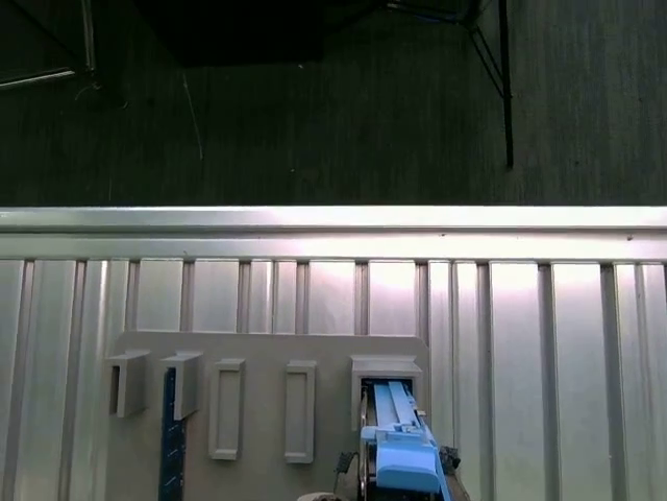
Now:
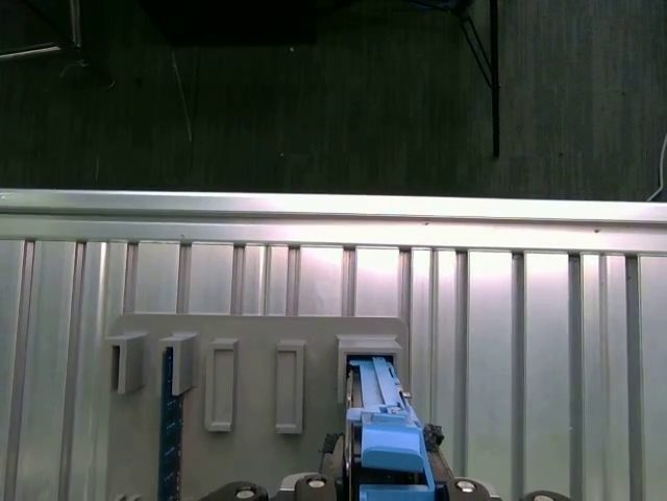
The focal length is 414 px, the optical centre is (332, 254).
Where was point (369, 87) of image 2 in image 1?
[379, 100]
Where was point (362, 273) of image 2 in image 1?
[375, 289]
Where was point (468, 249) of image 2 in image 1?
[489, 261]
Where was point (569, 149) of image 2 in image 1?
[586, 158]
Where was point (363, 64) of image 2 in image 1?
[372, 78]
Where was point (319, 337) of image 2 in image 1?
[331, 358]
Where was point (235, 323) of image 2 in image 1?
[241, 341]
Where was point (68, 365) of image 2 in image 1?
[67, 390]
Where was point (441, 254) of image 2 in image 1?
[460, 266]
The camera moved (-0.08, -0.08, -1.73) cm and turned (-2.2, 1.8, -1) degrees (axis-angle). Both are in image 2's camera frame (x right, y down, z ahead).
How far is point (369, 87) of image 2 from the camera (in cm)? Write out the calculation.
Match in image 1: (379, 100)
Lens distortion: small
Corrected for the turn = (379, 100) rotated by (2.2, -1.8, 1) degrees = (369, 83)
Shift in y = 83 − 87 = -4 px, too small to triangulate
Depth by eye ≈ 105.4 cm
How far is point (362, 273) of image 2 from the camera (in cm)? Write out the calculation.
Match in image 1: (375, 289)
Lens distortion: small
Corrected for the turn = (375, 289) rotated by (2.2, -1.8, 1) degrees = (361, 274)
Shift in x = 361 − 362 = -1 px, too small to triangulate
Depth by eye ≈ 28.8 cm
